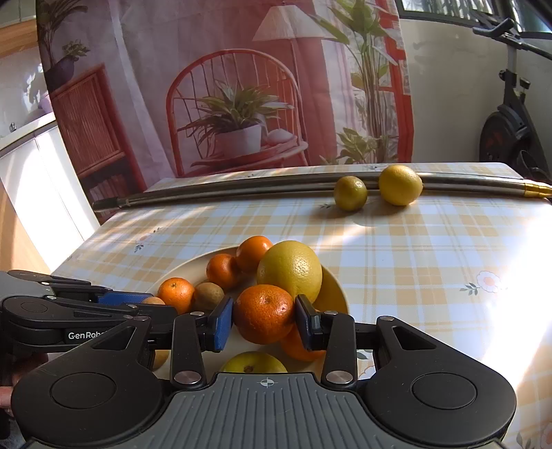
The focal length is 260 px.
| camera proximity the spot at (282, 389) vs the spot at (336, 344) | The spot at (282, 389). |
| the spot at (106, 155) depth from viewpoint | 62.6 cm. |
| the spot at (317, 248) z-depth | 28.8 cm. |
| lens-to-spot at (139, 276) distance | 31.5 cm. |
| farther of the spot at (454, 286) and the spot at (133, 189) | The spot at (133, 189). |
